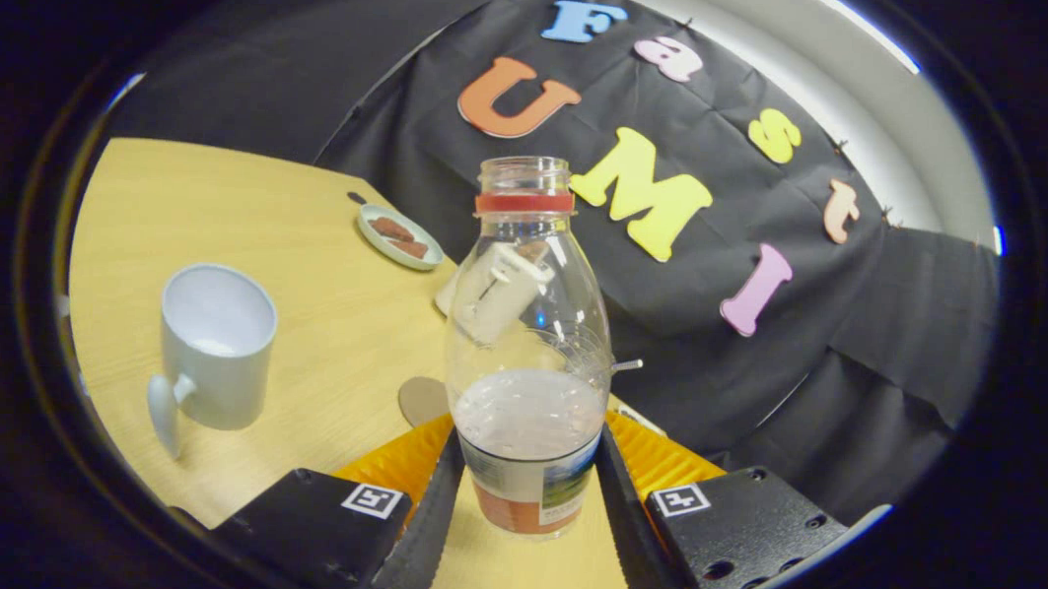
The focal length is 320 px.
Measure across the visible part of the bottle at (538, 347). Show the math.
Actual size: about 5.4 cm
Opposite edges: (446, 345), (609, 349)
Size in the image = sqrt((609 - 446)^2 + (349 - 345)^2) = 163 px
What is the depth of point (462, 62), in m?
0.789
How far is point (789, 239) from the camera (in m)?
0.733
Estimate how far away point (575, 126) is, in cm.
77.9
